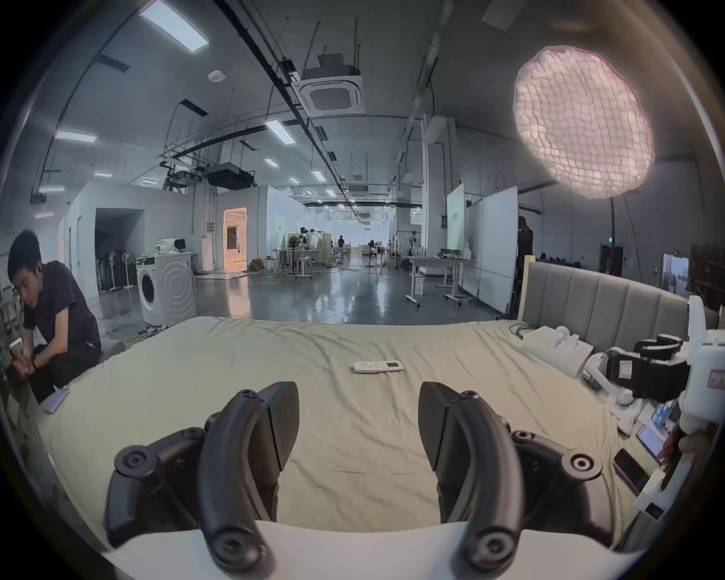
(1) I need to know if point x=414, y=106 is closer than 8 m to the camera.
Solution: Yes.
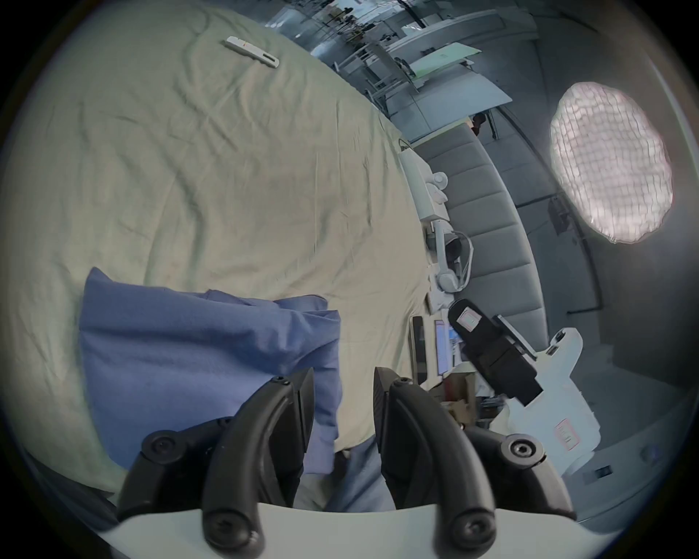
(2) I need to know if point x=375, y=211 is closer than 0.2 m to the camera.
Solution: No.
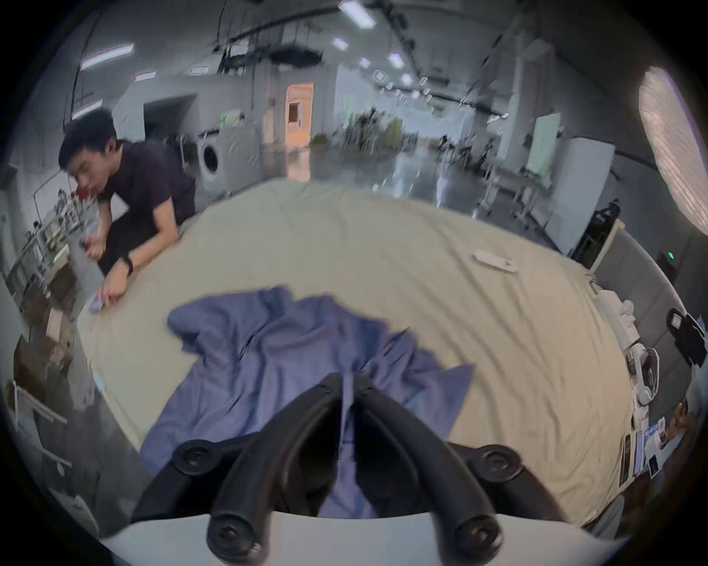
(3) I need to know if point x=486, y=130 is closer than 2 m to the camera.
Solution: No.
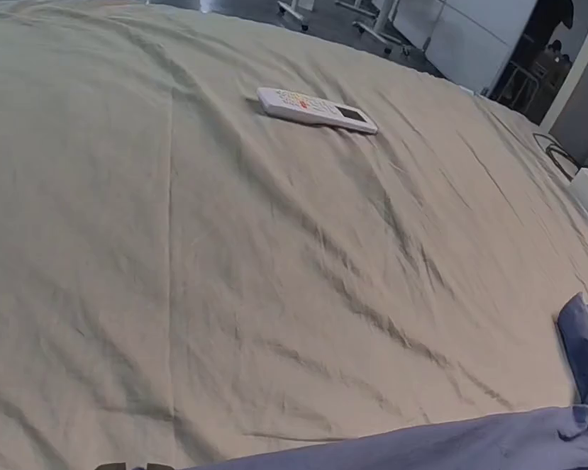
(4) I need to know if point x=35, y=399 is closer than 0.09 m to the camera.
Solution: No.
